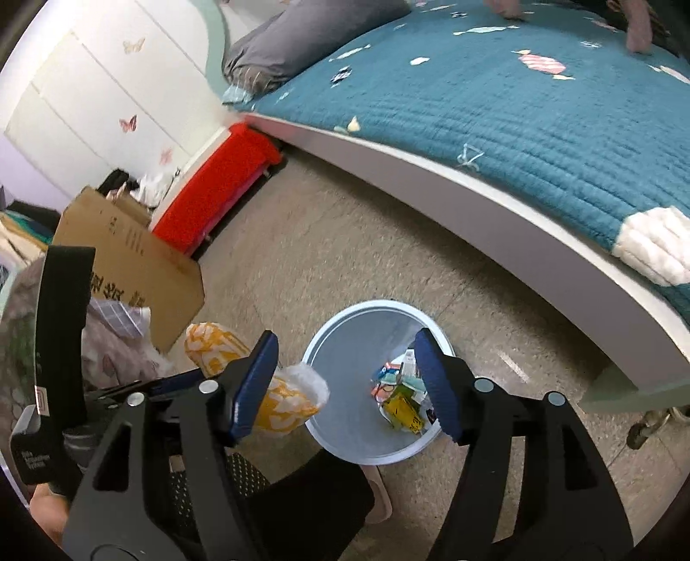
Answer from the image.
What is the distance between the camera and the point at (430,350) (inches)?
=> 3.9
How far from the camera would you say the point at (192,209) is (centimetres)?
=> 122.2
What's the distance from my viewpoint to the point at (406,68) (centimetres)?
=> 41.0
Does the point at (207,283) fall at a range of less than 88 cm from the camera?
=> no
